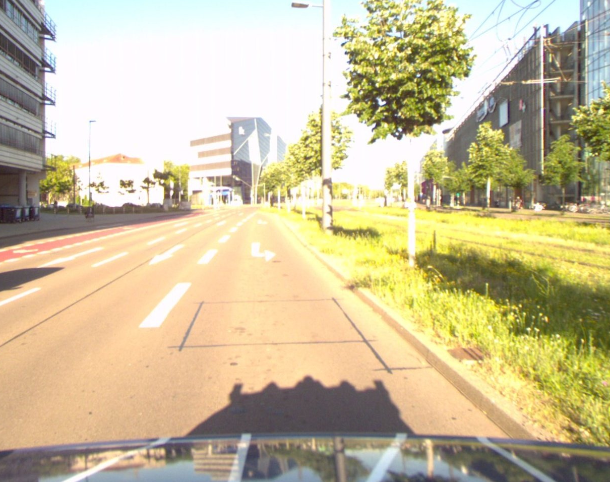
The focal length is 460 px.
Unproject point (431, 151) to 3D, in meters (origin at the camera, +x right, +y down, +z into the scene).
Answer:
(11.03, -8.26, 42.98)

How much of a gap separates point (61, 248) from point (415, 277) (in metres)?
14.0

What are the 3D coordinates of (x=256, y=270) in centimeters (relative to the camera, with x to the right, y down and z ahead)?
(-122, 69, 1070)

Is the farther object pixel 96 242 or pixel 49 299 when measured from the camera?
pixel 96 242

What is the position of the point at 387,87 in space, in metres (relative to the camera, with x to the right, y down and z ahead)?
(1.38, -2.69, 8.13)

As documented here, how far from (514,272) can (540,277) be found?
601mm

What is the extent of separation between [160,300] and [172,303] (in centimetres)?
35

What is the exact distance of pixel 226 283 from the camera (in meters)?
9.23

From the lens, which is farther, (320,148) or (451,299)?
(320,148)

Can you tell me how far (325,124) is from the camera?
16200mm

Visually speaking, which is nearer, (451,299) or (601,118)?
(451,299)

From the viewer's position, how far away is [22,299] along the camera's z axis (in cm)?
784

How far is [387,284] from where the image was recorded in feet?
24.1

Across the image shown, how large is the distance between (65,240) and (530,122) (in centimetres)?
6471

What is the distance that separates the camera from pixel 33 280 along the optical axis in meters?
9.84

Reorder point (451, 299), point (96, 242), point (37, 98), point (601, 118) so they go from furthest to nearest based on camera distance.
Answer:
point (37, 98)
point (601, 118)
point (96, 242)
point (451, 299)

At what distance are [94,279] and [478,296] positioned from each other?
773 cm

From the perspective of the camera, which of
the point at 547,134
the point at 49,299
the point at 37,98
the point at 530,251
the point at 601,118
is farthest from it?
the point at 547,134

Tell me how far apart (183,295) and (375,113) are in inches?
199

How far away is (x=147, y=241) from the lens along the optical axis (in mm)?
19088

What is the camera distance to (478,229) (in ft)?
85.7

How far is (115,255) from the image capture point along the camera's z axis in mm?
14341

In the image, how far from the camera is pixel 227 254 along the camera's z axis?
1405 centimetres
